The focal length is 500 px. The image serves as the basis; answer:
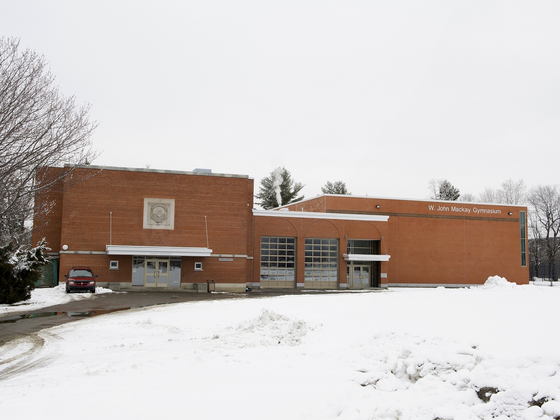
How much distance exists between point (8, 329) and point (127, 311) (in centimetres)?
543

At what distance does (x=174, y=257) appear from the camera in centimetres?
3517

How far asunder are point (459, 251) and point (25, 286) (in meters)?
37.6

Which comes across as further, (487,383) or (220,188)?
(220,188)

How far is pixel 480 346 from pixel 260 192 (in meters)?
69.4

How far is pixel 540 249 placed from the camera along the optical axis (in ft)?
232

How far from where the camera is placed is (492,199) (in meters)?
75.4

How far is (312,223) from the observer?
4097 centimetres

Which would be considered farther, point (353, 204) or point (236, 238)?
point (353, 204)

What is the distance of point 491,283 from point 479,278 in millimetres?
6700

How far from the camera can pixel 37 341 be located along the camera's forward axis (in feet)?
41.7

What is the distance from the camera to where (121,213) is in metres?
34.2

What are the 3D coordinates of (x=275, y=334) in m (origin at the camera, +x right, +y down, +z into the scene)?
(-0.12, 2.88, 11.50)

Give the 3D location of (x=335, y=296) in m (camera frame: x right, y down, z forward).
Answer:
(2.13, 3.31, 19.15)

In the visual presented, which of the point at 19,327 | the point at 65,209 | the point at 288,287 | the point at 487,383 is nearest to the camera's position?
the point at 487,383

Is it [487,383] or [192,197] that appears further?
[192,197]

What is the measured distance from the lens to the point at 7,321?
1686 centimetres

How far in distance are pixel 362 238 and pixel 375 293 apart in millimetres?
15612

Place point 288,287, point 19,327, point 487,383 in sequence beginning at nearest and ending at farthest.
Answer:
point 487,383
point 19,327
point 288,287

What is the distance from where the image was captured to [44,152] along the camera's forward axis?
61.6 ft

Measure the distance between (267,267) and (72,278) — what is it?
611 inches

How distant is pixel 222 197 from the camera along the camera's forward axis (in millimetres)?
36402

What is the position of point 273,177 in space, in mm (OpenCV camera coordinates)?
(-957, -5001, 75496)
